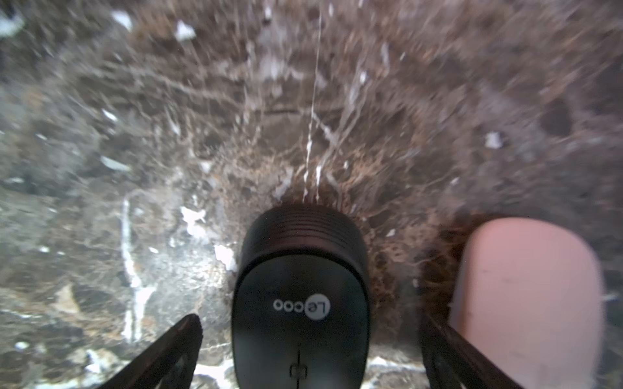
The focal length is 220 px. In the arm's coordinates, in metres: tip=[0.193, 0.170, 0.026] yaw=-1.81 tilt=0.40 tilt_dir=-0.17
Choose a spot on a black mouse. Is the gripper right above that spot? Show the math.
Black mouse: at (300, 296)
Where the gripper would land: (309, 324)
Gap right in the picture ≈ -0.003 m
Gap up in the picture ≈ 0.020 m
Picture right, in the arm's axes = (cos(yaw), sin(yaw)) = (cos(-1.81), sin(-1.81)) = (-0.237, -0.972)
Picture up, in the arm's axes = (-sin(yaw), cos(yaw)) = (0.972, -0.237)
Move = gap right * picture right + gap up * picture up = -0.003 * (-0.237, -0.972) + 0.020 * (0.972, -0.237) = (0.020, -0.002) m
New position = tip + move = (0.193, 0.170) + (0.020, -0.002) = (0.213, 0.168) m
Distance to move = sqrt(0.020^2 + (-0.002)^2) = 0.02010 m
Lined up (within 0.02 m)? 0.02010 >= 0.02, so no
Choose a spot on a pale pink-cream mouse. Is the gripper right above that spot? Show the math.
Pale pink-cream mouse: at (526, 296)
Where the gripper would land: (309, 324)
Gap right in the picture ≈ 0.090 m
Gap up in the picture ≈ 0.014 m
Picture right, in the arm's axes = (cos(yaw), sin(yaw)) = (cos(-1.81), sin(-1.81)) = (-0.237, -0.972)
Picture up, in the arm's axes = (-sin(yaw), cos(yaw)) = (0.972, -0.237)
Move = gap right * picture right + gap up * picture up = 0.090 * (-0.237, -0.972) + 0.014 * (0.972, -0.237) = (-0.008, -0.091) m
New position = tip + move = (0.193, 0.170) + (-0.008, -0.091) = (0.185, 0.079) m
Distance to move = sqrt((-0.008)^2 + (-0.091)^2) = 0.091 m
Lined up (within 0.02 m)? 0.091 >= 0.02, so no
